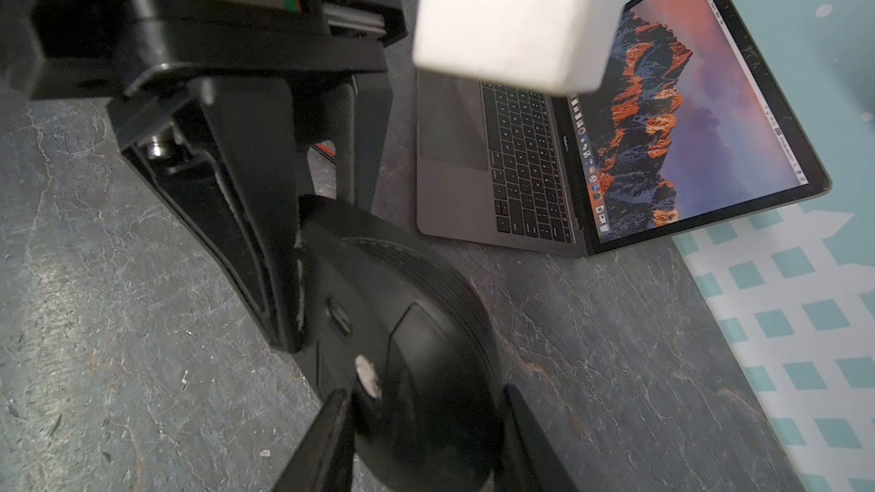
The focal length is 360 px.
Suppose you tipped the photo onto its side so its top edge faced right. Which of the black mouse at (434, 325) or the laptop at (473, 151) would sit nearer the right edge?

the laptop

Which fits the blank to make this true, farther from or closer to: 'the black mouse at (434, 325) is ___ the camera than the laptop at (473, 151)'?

closer to

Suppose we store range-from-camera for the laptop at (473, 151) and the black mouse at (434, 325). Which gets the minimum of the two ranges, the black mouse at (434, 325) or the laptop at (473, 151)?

the black mouse

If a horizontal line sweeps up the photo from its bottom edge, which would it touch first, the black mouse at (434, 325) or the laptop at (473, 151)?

the black mouse

